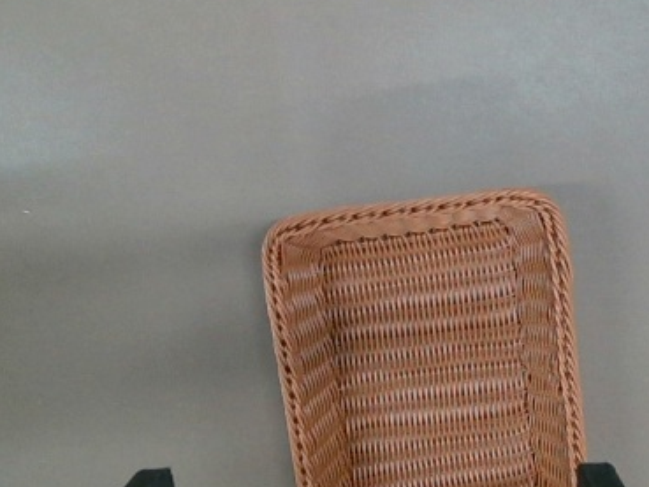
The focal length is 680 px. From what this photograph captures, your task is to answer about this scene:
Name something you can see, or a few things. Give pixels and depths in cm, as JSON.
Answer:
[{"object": "basket", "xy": [422, 401], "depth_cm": 60.8}]

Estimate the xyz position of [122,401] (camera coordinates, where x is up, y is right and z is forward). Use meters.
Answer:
(-0.147, -0.185, 0.668)

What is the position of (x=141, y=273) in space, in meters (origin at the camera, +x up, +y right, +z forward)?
(-0.027, -0.163, 0.647)

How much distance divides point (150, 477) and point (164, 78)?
51.2 centimetres

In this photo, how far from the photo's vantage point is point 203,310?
642 millimetres

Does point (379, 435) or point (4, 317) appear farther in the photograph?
point (4, 317)

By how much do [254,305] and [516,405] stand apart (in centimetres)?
25.3

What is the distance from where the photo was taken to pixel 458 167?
581 mm

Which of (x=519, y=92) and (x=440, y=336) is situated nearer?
(x=519, y=92)

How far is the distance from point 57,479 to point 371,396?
315mm

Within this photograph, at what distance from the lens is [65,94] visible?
63.1cm

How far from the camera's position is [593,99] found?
0.55 m

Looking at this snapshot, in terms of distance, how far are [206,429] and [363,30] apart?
389 mm

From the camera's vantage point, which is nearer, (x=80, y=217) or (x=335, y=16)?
(x=335, y=16)

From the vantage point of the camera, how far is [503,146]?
57.1 cm

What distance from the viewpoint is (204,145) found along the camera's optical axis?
2.023ft

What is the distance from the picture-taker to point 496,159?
57.3cm

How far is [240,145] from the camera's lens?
2.004 feet
